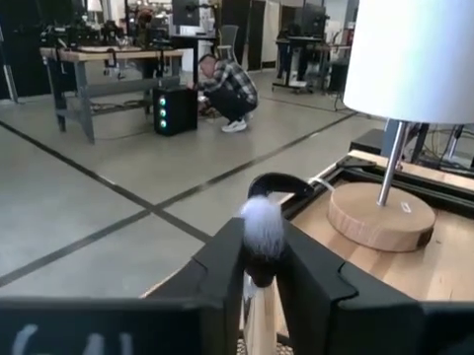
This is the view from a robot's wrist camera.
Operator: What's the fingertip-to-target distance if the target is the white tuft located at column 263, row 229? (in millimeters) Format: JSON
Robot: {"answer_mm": 12}
